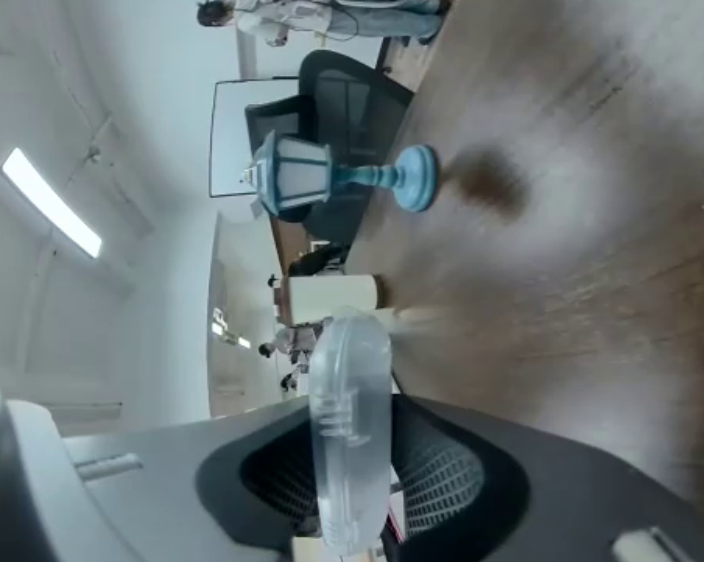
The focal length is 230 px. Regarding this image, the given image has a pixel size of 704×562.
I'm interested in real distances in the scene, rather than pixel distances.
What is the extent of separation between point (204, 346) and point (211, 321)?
1.135 feet

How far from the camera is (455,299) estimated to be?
21.0cm

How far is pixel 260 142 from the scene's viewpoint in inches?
19.95

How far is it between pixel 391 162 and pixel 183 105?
2937 millimetres

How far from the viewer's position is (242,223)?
397.3cm

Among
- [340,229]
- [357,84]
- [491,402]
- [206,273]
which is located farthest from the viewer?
[206,273]

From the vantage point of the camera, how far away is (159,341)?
8.027 feet

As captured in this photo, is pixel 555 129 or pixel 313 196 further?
pixel 313 196

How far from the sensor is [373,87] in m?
0.352

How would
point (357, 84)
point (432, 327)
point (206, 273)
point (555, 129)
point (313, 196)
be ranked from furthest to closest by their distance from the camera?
point (206, 273) → point (357, 84) → point (432, 327) → point (313, 196) → point (555, 129)

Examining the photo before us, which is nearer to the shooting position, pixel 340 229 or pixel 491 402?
pixel 491 402

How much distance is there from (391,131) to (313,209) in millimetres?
326

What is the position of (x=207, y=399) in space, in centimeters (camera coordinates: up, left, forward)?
(-134.7, 167.6, 233.7)

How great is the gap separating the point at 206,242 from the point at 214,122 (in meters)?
1.705

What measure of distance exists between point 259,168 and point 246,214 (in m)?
3.777

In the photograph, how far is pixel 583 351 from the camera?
9.2cm

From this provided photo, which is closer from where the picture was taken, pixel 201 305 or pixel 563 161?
pixel 563 161

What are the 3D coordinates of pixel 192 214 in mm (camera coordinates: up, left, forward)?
(1000, 2401, 3138)

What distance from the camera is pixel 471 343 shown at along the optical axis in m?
0.191

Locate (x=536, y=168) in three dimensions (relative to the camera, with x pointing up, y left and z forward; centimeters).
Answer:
(6.9, -11.0, 11.1)

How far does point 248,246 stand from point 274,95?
3193mm

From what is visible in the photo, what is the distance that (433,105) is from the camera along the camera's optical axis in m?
0.199

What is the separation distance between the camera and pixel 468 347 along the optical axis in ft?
0.640
